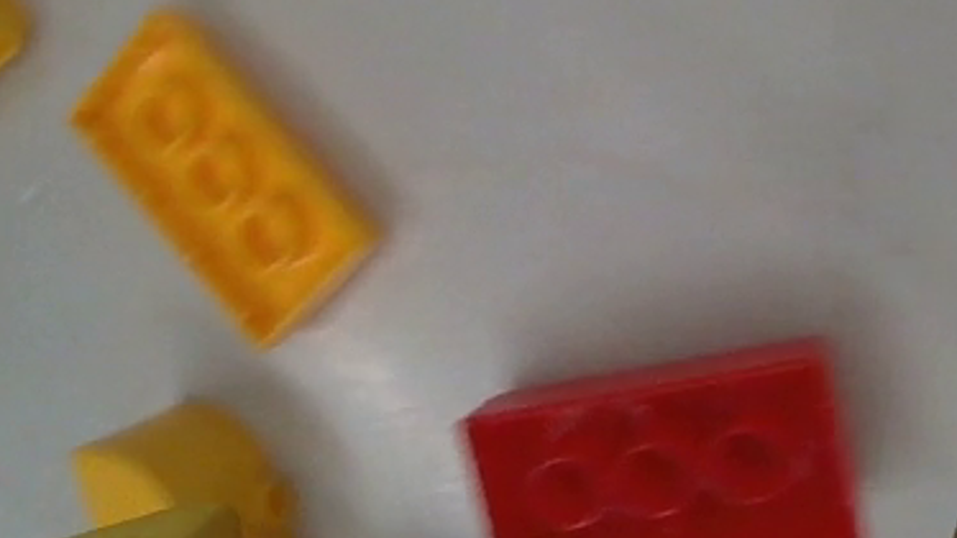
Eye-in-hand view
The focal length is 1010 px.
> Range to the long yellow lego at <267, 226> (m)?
About 0.197 m.
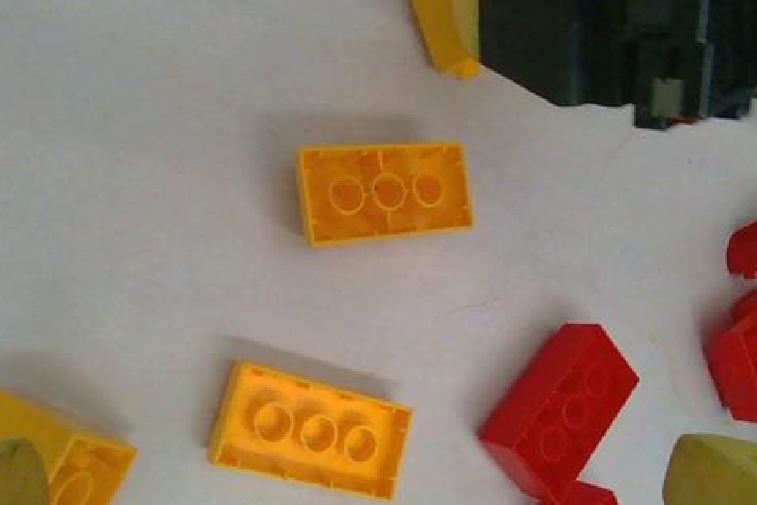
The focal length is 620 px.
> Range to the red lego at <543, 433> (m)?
About 0.226 m.
